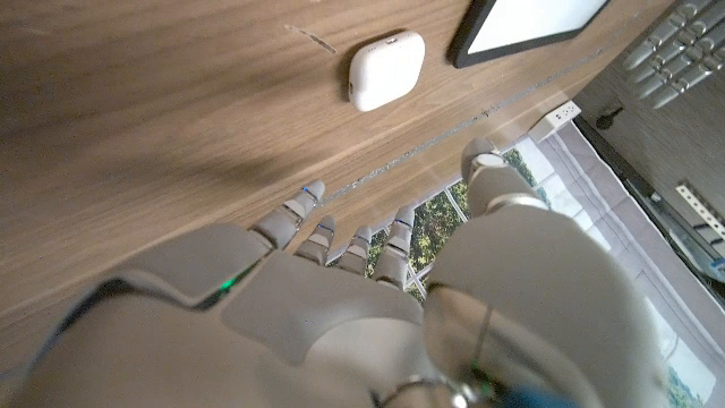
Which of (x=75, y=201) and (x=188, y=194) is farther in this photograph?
(x=188, y=194)

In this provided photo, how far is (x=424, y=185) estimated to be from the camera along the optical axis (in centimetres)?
55.1

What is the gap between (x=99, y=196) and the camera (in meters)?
0.141

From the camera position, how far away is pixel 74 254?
0.531ft

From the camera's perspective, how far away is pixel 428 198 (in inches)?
24.98

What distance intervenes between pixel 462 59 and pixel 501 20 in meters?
0.039

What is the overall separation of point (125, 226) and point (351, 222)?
1.034ft

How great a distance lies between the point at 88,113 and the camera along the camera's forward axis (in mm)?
109

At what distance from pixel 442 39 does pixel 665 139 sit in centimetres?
210.1

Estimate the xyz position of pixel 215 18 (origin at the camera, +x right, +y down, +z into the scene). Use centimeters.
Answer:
(-6.5, -7.7, 10.8)

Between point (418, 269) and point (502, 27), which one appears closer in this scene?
point (502, 27)

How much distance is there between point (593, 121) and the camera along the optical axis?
168.9 cm

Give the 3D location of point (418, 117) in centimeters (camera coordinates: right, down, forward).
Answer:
(5.9, -10.0, 28.6)

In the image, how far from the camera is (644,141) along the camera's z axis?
5.030 feet

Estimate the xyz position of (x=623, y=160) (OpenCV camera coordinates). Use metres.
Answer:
(1.684, -0.319, 1.650)

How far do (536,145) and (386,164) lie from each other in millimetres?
693

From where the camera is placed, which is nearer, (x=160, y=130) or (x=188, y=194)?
(x=160, y=130)

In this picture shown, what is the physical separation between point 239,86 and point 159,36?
3.9 cm

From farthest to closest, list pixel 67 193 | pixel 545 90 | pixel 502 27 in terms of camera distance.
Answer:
1. pixel 545 90
2. pixel 502 27
3. pixel 67 193

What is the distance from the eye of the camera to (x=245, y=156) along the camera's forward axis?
0.593 ft

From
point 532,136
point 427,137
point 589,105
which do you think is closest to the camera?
point 427,137

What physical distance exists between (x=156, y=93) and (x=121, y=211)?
0.085m

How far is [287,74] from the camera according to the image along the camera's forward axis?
0.148 metres
